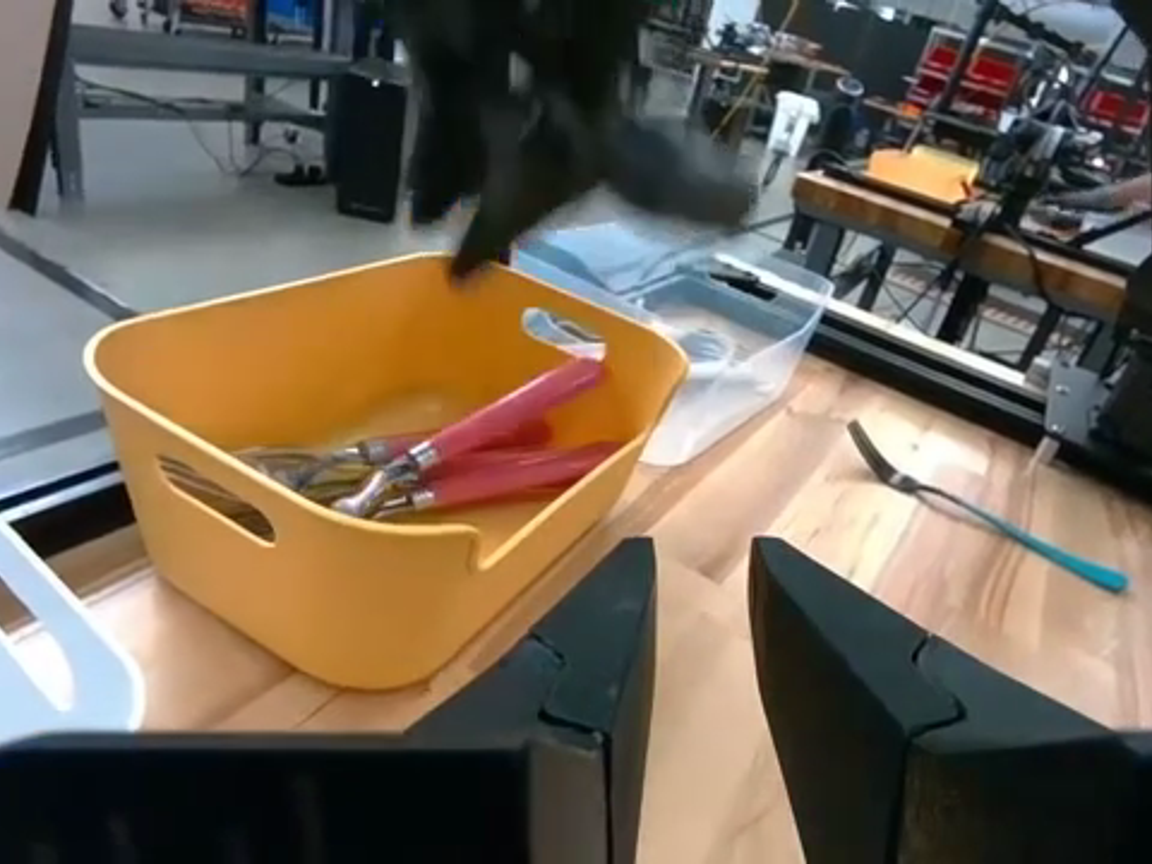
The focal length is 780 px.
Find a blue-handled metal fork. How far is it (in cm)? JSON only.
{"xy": [1105, 577], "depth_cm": 42.5}
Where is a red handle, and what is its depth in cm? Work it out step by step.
Pixel: (572, 380)
Opposite edges: (437, 454), (599, 365)
Size in the image = √((599 - 437)² + (454 - 365)²) = 185 px
Actual size ≈ 8.7 cm
Distance from the camera = focal length · actual size / size in the image = 780 · 8.7 / 185 = 36.7 cm
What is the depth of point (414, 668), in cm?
24.4
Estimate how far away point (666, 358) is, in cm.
35.4
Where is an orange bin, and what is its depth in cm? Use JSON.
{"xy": [327, 361], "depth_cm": 33.3}
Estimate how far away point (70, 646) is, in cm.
15.0
